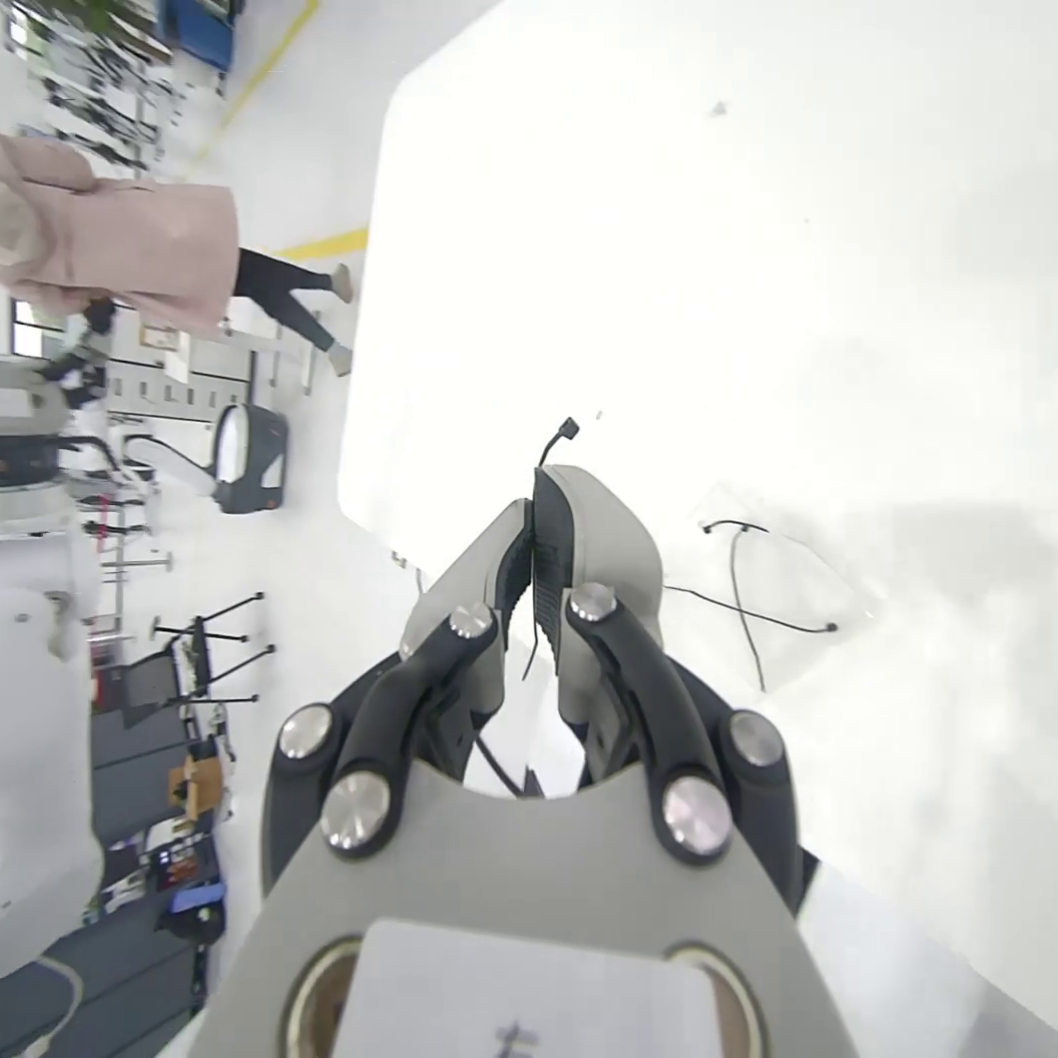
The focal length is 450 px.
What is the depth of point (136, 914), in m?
3.582
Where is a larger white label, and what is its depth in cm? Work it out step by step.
Position in the image: (454, 993)
Endpoints: (351, 988), (711, 988)
Span in the image = 711 - 351 = 360 px
Actual span: about 3.5 cm
Depth = focal length * actual span / span in the image = 450 * 3.5 / 360 = 4.4 cm
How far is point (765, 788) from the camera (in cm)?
6.4
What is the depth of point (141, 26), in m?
3.543
